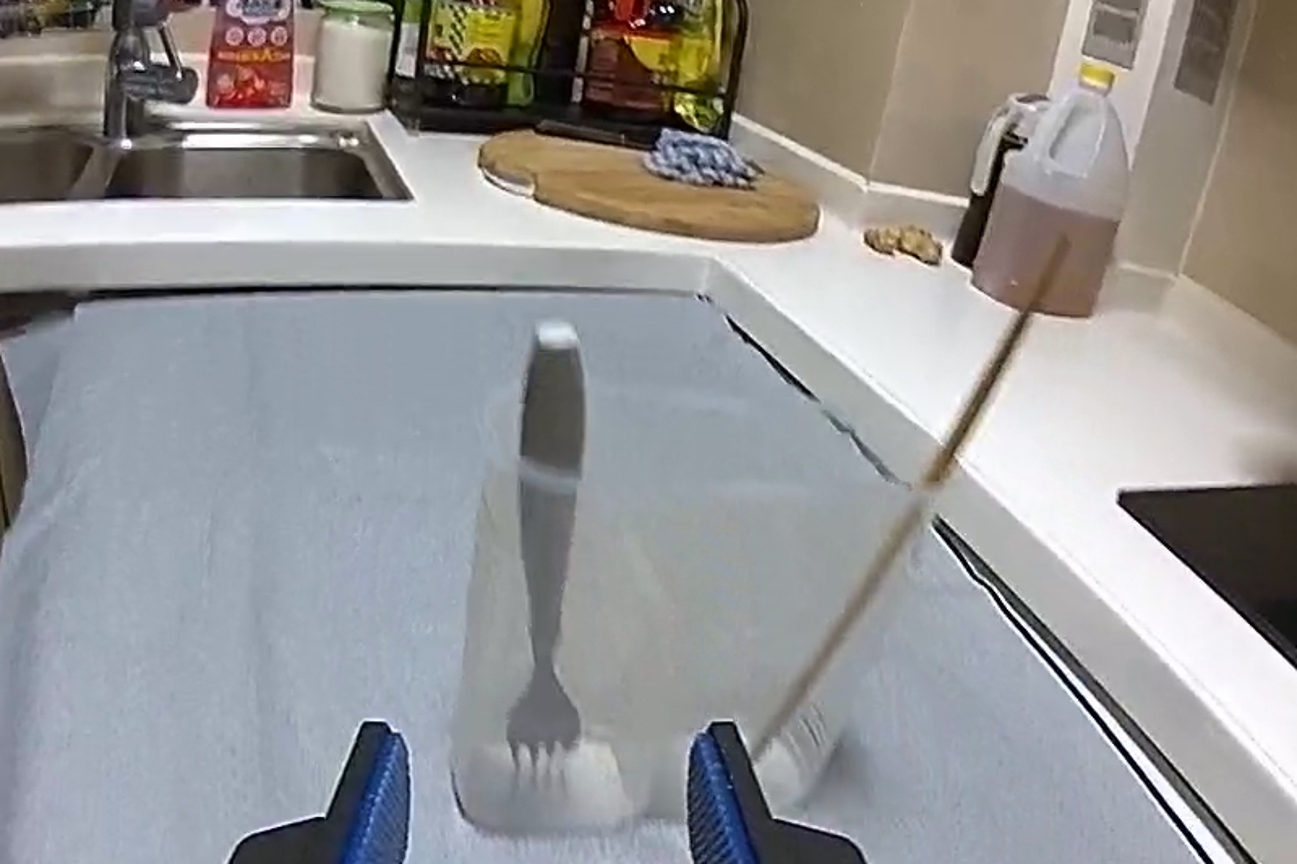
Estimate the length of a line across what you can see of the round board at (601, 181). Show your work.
Actual size ~ 33.8 cm
Opposite edges: (480, 159), (818, 223)
Apparent size = sqrt((818 - 480)**2 + (223 - 159)**2) = 344 px
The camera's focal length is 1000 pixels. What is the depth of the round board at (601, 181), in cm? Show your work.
Distance = focal length * actual size / apparent size = 1000 * 33.8 / 344 = 98.3 cm
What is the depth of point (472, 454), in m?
0.57
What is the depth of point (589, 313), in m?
0.77
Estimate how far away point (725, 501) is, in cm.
28.6
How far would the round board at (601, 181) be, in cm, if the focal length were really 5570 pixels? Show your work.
Distance = focal length * actual size / apparent size = 5570 * 33.8 / 344 = 547.3 cm
